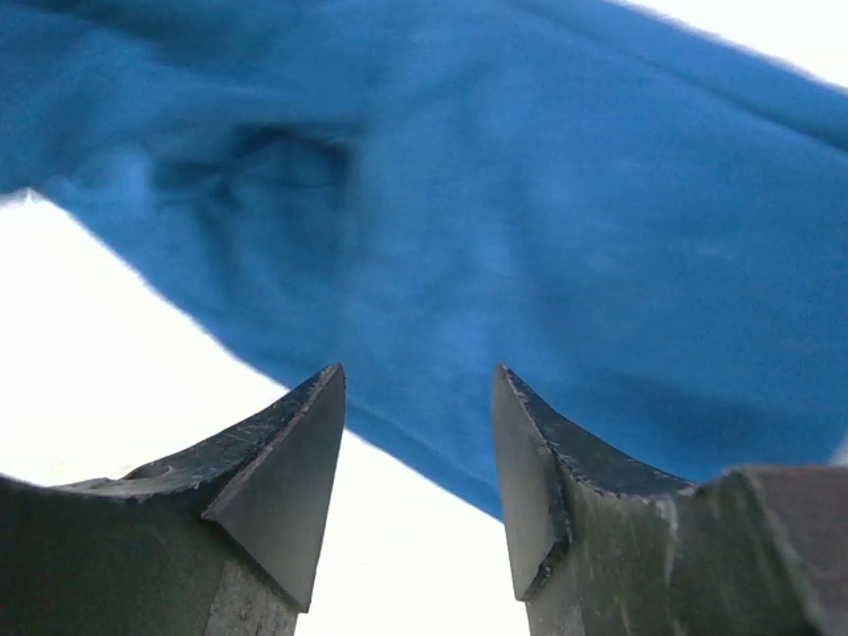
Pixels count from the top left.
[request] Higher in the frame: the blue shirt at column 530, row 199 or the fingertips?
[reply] The blue shirt at column 530, row 199.
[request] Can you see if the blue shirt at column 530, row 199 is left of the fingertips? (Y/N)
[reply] N.
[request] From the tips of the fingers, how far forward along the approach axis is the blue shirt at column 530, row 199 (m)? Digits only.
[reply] 0.085
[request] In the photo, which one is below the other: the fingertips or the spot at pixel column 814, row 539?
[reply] The spot at pixel column 814, row 539.
